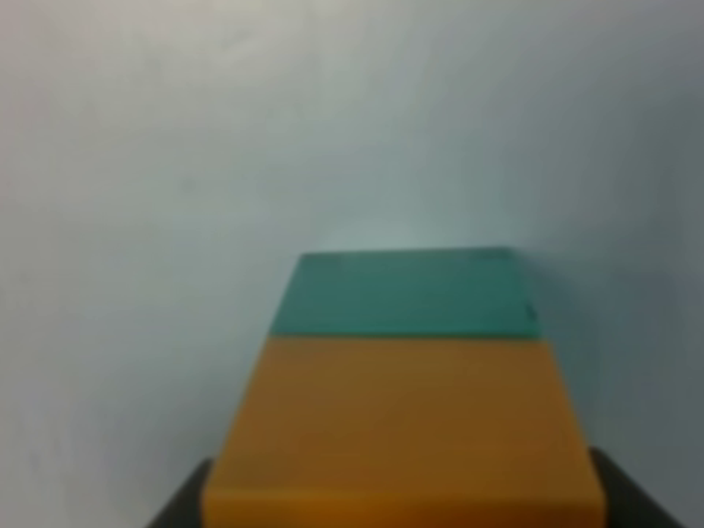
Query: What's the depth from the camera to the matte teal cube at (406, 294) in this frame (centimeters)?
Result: 14.6 cm
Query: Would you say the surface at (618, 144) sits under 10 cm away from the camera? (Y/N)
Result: N
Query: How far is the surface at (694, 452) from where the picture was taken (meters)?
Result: 0.174 m
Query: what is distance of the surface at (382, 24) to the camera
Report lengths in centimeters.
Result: 15.0 cm
